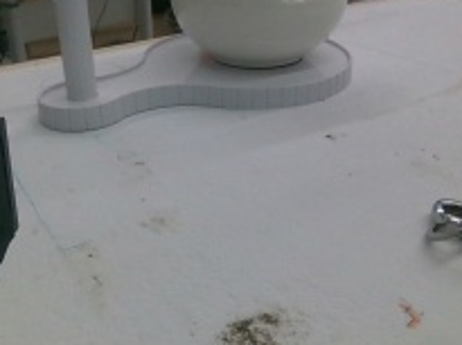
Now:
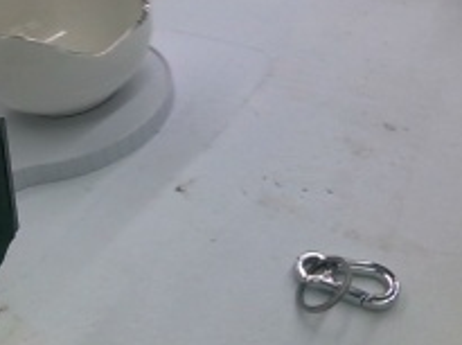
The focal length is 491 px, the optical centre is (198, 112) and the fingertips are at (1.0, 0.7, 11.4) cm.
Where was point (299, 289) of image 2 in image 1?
[432, 228]
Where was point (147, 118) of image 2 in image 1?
[317, 80]
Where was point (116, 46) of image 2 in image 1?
[306, 1]
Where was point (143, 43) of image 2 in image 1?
[331, 18]
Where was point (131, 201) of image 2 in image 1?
[279, 134]
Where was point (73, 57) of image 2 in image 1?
out of view
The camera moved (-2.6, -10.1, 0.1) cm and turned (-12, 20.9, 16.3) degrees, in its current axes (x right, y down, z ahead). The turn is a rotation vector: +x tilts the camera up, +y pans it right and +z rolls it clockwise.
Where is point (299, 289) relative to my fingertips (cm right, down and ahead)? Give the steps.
Same point in image 1: (432, 228)
Lens distortion: small
Corrected for the turn = (432, 228) rotated by (12, -20.9, -16.3) degrees = (243, 79)
Disparity in y = 79 - 289 = -210 px
Pixels from centre = 79 - 112 = -33 px
Depth = (focal length * move down - pixels from centre * move ahead) / disparity = (491 * (-10.1) - (-33) * 0.1) / (-210) = (-4959.1 - (-3.3)) / (-210) = -4955.8 / (-210) = 23.6 cm
Right of the camera = (x - centre x) * depth / focal length = (299 - 198) * 23.6 / 491 = 4.9 cm
Down from the camera = (y - centre y) * depth / focal length = (289 - 112) * 23.6 / 491 = 8.5 cm
Offset = (right, down, depth) - fingertips = (4.9, 8.5, 23.6) - (1.0, 0.7, 11.4) = (3.9, 7.8, 12.2) cm
If I closed now, would that point be between the fingertips? no
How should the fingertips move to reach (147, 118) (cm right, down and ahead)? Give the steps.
Same point in image 1: (317, 80)
Lens distortion: small
Corrected for the turn = (317, 80) rotated by (12, -20.9, -16.3) degrees = (109, -32)
Disparity in y = -32 - 118 = -150 px
Pixels from centre = -32 - 112 = -144 px
Depth = (focal length * move down - pixels from centre * move ahead) / disparity = (491 * (-10.1) - (-144) * 0.1) / (-150) = (-4959.1 - (-14.4)) / (-150) = -4944.7 / (-150) = 33.0 cm
Right of the camera = (x - centre x) * depth / focal length = (147 - 198) * 33.0 / 491 = -3.4 cm
Down from the camera = (y - centre y) * depth / focal length = (118 - 112) * 33.0 / 491 = 0.4 cm
Offset = (right, down, depth) - fingertips = (-3.4, 0.4, 33.0) - (1.0, 0.7, 11.4) = (-4.4, -0.3, 21.6) cm
If I closed now, would that point be between the fingertips? no
